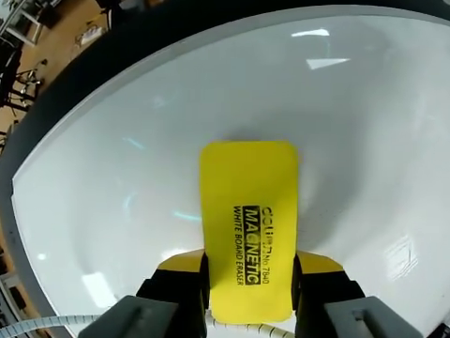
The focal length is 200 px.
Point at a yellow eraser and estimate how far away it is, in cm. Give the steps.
Pixel: (248, 177)
Endpoints: (203, 232), (295, 232)
Span in the image = 295 - 203 = 92 px
True span ≈ 4.4 cm
Distance = focal length * true span / span in the image = 200 * 4.4 / 92 = 9.6 cm
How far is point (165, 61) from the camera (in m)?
0.126
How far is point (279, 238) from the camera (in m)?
0.089
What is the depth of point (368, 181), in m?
0.124
